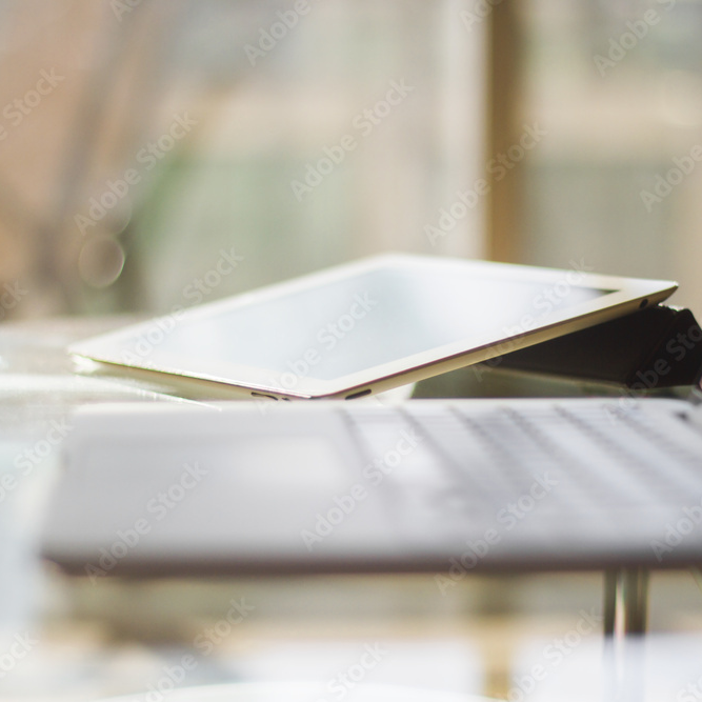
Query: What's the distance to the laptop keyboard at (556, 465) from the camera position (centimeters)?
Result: 32.4
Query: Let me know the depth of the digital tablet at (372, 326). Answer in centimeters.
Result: 47.2
